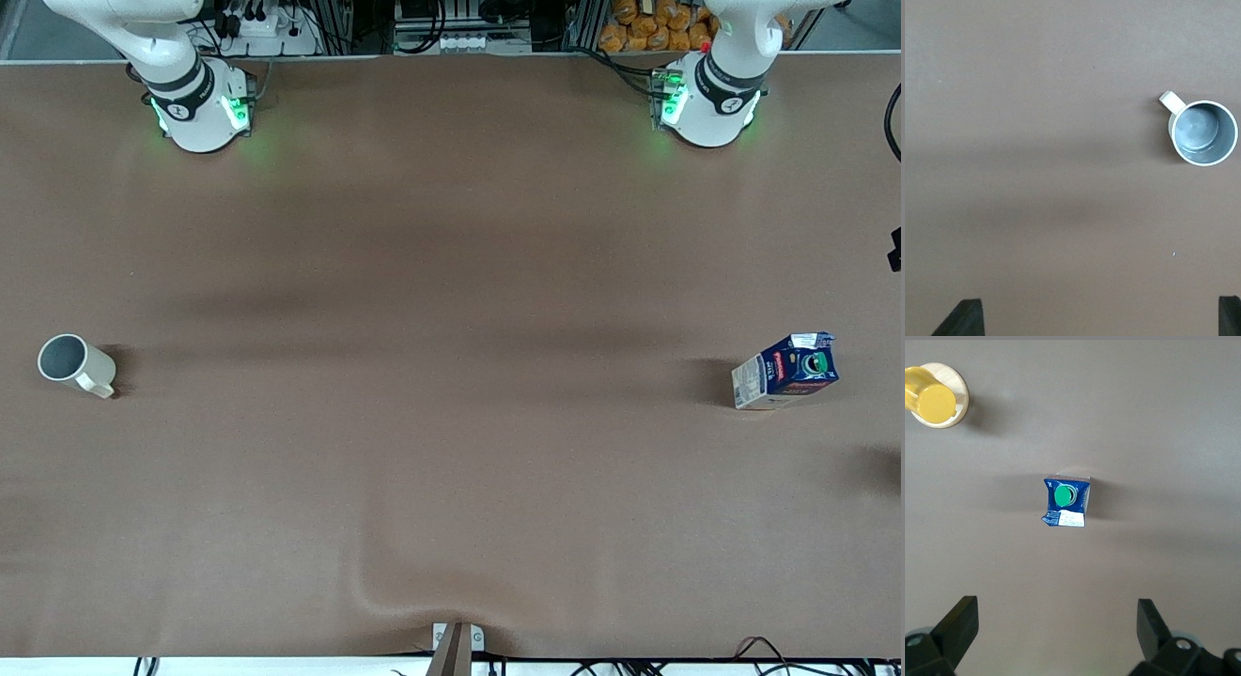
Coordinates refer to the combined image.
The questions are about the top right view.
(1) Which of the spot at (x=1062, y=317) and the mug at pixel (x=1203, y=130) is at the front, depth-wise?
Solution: the mug at pixel (x=1203, y=130)
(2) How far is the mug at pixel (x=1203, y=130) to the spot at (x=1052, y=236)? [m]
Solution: 0.288 m
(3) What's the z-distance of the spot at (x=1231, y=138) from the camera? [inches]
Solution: 19.6 in
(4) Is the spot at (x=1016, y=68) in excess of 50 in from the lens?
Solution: no
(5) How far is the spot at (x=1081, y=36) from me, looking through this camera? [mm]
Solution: 576 mm
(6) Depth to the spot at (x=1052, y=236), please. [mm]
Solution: 650 mm
